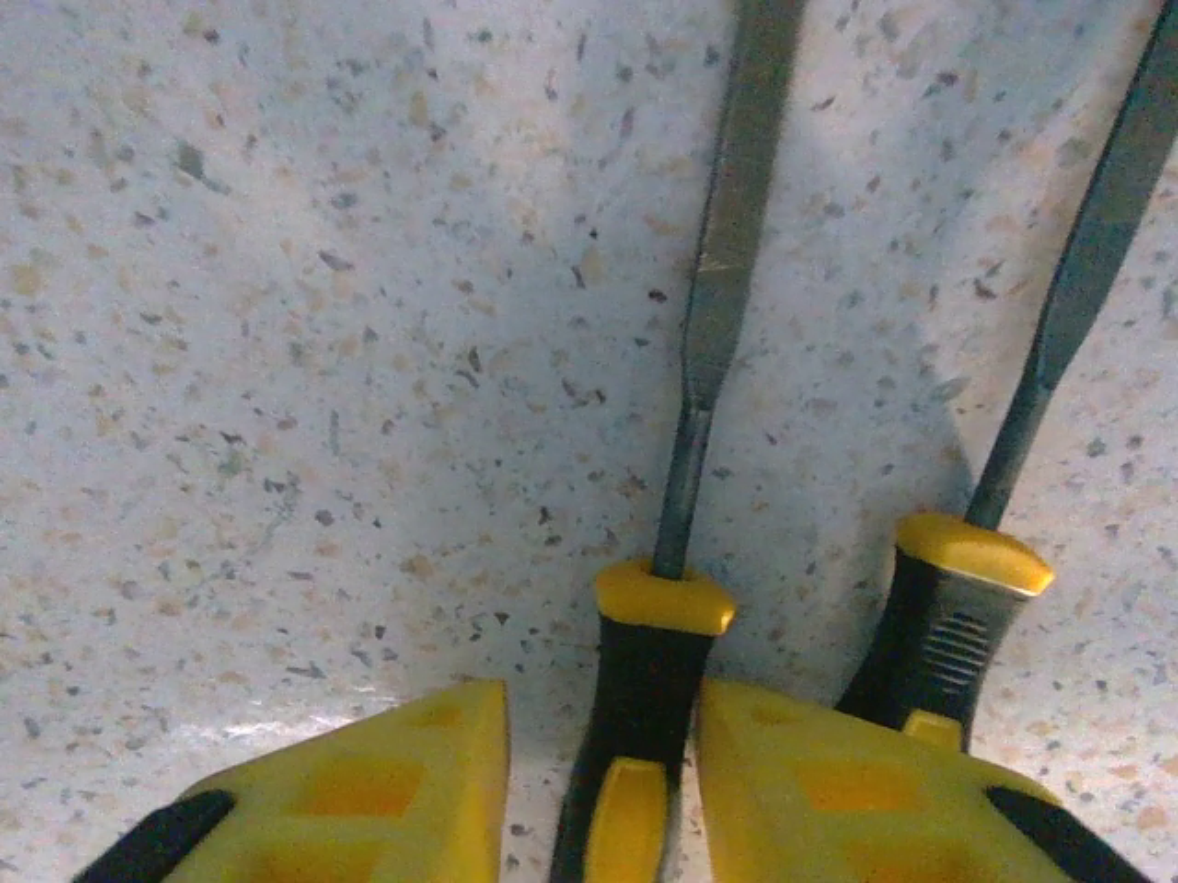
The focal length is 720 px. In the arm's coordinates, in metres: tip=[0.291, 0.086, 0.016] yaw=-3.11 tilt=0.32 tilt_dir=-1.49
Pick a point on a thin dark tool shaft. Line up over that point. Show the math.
Thin dark tool shaft: at (1143, 133)
Going straight down, the gripper lands at: (602, 716)
Gap right in the picture: about 0.064 m
Gap up in the picture: about 0.071 m
Picture right, in the arm's axes = (cos(yaw), sin(yaw)) = (cos(-3.11), sin(-3.11)) = (-1.000, -0.032)
Picture up, in the arm's axes = (-sin(yaw), cos(yaw)) = (0.032, -1.000)
Move = gap right * picture right + gap up * picture up = 0.064 * (-1.000, -0.032) + 0.071 * (0.032, -1.000) = (-0.062, -0.073) m
Goal = tip + move = (0.291, 0.086) + (-0.062, -0.073) = (0.229, 0.013) m
Distance to move = sqrt((-0.062)^2 + (-0.073)^2) = 0.096 m
Already lined up (within 0.02 m)? 0.096 >= 0.02, so no
